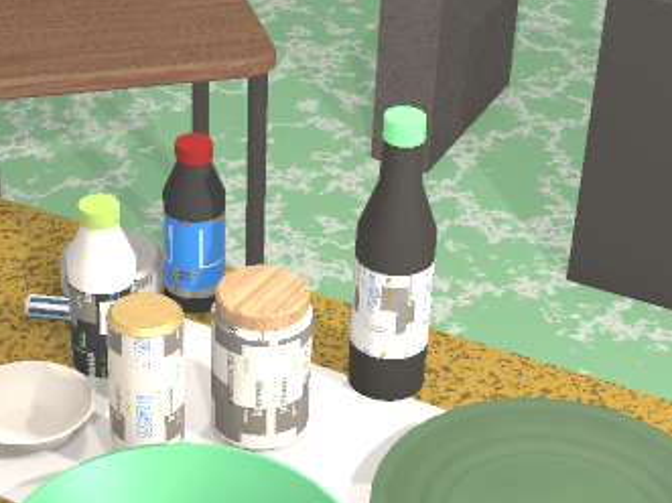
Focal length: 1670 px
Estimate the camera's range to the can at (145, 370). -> Around 3.7 ft
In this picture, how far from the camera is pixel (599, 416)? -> Around 4.1 ft
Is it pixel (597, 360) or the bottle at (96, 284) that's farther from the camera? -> Pixel (597, 360)
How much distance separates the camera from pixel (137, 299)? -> Around 3.8 ft
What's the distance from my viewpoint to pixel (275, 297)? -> Around 3.9 ft
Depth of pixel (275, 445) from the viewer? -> Around 4.0 ft
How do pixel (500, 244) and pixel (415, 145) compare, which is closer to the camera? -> Pixel (415, 145)
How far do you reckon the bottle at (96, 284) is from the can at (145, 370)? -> Around 0.4 ft
